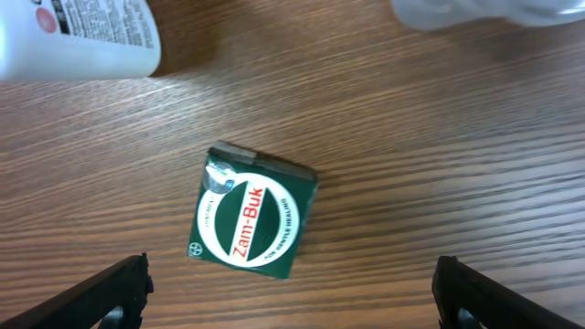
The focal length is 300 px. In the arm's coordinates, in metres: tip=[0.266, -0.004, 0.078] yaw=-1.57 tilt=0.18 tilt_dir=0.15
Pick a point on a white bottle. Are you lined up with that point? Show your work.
White bottle: pixel (83, 37)
Going straight down, the gripper lands at: (294, 195)
Gap right in the picture ≈ -0.070 m
Gap up in the picture ≈ 0.072 m
Picture right, in the arm's axes = (cos(yaw), sin(yaw)) = (cos(-1.57), sin(-1.57)) = (0.001, -1.000)
Picture up, in the arm's axes = (-sin(yaw), cos(yaw)) = (1.000, 0.001)
Move = gap right · picture right + gap up · picture up = -0.070 · (0.001, -1.000) + 0.072 · (1.000, 0.001) = (0.072, 0.070) m
Target = tip + move = (0.266, -0.004) + (0.072, 0.070) = (0.338, 0.066) m
Distance to move = √(0.072² + 0.070²) = 0.100 m
Lined up (within 0.02 m)? 0.100 ≥ 0.02, so no
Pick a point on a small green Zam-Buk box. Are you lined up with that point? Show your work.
Small green Zam-Buk box: pixel (254, 222)
Going straight down, the gripper lands at: (294, 195)
Gap right in the picture ≈ -0.021 m
Gap up in the picture ≈ -0.015 m
Picture right, in the arm's axes = (cos(yaw), sin(yaw)) = (cos(-1.57), sin(-1.57)) = (0.001, -1.000)
Picture up, in the arm's axes = (-sin(yaw), cos(yaw)) = (1.000, 0.001)
Move = gap right · picture right + gap up · picture up = -0.021 · (0.001, -1.000) + (-0.015) · (1.000, 0.001) = (-0.015, 0.021) m
Target = tip + move = (0.266, -0.004) + (-0.015, 0.021) = (0.251, 0.017) m
Distance to move = √((-0.015)² + 0.021²) = 0.026 m
Lined up (within 0.02 m)? 0.026 ≥ 0.02, so no
